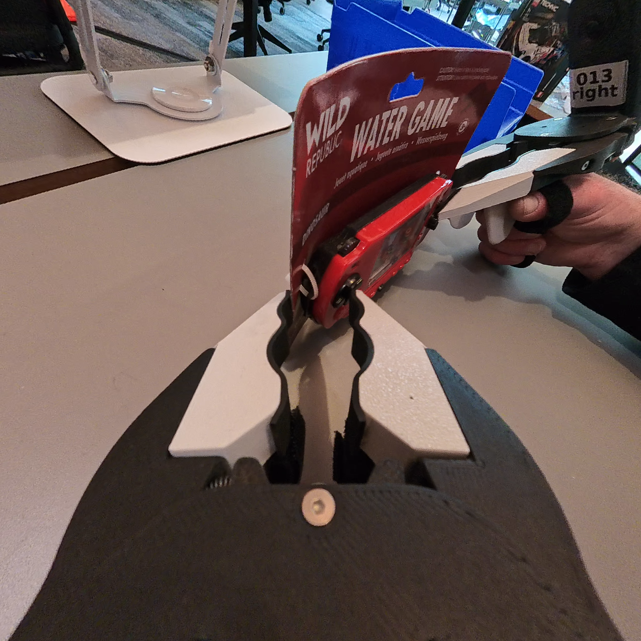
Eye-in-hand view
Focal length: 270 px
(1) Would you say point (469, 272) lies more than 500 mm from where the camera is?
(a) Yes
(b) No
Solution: b
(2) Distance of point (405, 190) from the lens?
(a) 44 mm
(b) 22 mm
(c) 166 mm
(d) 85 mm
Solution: c
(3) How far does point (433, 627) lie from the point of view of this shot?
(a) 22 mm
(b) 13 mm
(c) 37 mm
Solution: c
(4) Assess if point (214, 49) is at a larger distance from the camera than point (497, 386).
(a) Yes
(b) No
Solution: a
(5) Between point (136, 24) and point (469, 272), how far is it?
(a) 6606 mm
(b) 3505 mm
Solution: b
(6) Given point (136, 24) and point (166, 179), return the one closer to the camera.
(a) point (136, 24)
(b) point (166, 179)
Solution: b
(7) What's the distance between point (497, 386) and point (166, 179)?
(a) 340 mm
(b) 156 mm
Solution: a
